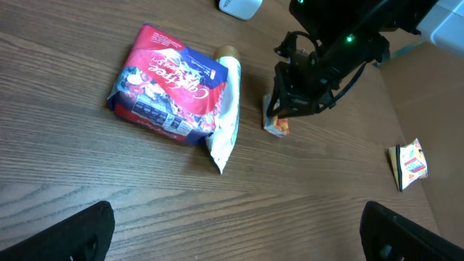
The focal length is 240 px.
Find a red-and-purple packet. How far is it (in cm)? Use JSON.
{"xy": [168, 90], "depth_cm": 29.0}
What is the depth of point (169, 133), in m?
0.31
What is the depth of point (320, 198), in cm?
47.1
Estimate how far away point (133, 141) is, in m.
0.30
